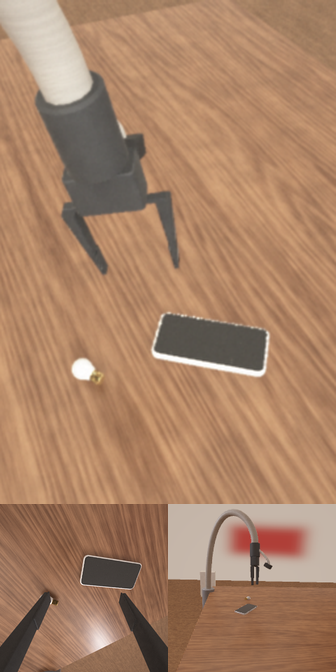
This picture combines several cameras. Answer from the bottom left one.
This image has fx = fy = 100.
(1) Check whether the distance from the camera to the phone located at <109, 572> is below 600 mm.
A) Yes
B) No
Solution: A
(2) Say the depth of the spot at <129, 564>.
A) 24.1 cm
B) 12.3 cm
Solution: A
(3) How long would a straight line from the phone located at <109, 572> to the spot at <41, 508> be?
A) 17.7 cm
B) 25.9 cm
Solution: A
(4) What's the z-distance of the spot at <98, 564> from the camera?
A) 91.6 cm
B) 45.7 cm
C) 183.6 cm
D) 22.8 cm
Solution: D
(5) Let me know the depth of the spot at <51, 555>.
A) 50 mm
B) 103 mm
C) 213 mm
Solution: C
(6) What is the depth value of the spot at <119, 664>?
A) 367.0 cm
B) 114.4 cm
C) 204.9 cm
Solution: C
